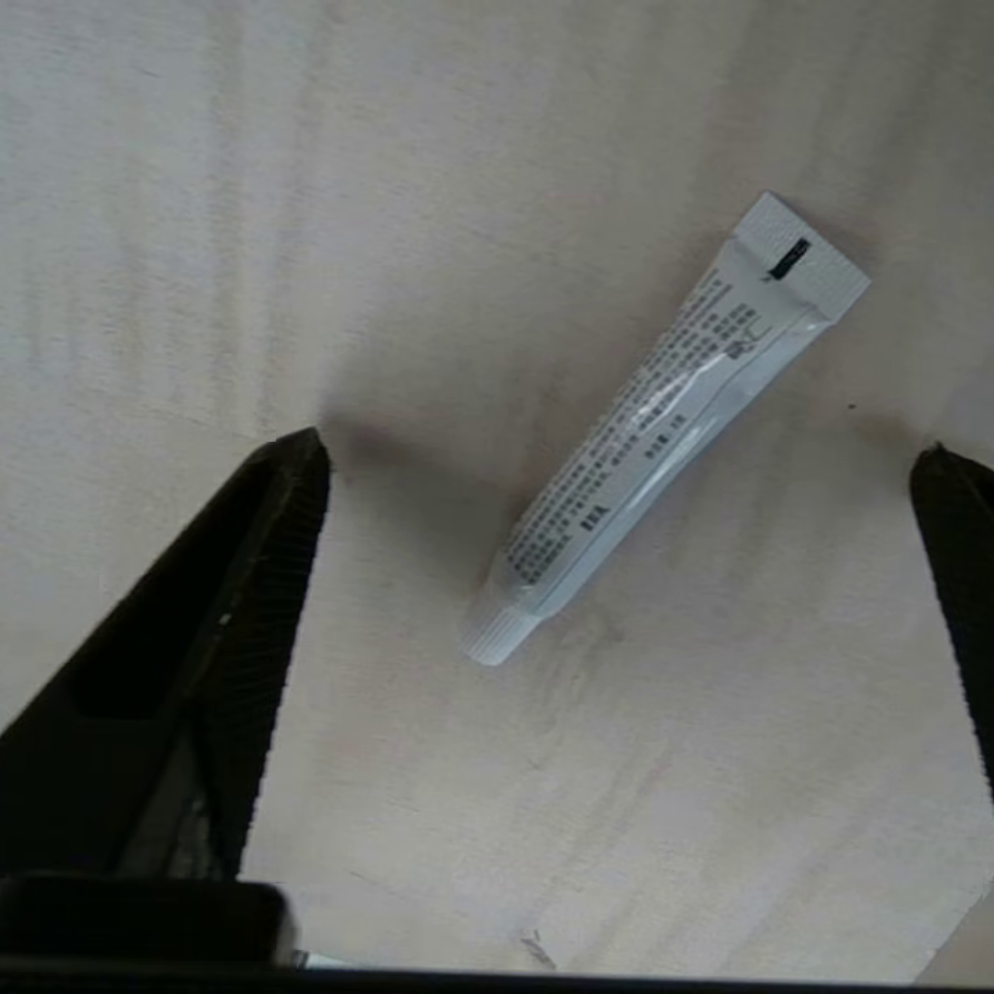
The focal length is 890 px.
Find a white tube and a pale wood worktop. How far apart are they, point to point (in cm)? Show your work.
White tube: at (657, 424), depth ≈ 11.7 cm
Pale wood worktop: at (3, 247), depth ≈ 12.2 cm
Offset in the image plane ≈ 9.3 cm
Depth offset = 12.2 − 11.7 = 0.5 cm
Straight-line distance = √(offset in the image plane² + depth offset²) = √(9.3² + 0.5²) = 9.3 cm
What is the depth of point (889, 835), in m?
0.157
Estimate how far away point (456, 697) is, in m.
0.151
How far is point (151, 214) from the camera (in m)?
0.119
